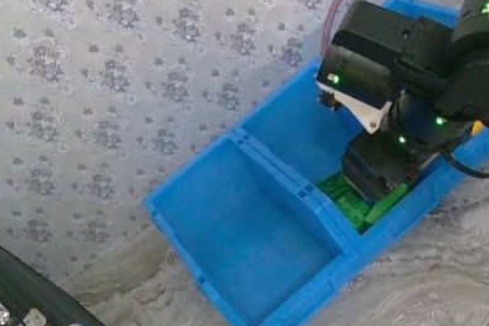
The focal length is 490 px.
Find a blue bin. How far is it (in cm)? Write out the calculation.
Pixel: (268, 246)
Opposite edges: (236, 124), (363, 267)
Size in pixels = √((363 - 236)² + (267 - 124)²) = 191 px
Actual size ≈ 24.4 cm
Depth = focal length · actual size / size in pixels = 490 · 24.4 / 191 = 62.6 cm
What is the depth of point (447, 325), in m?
0.491
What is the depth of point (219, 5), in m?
0.643
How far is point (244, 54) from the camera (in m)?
0.699
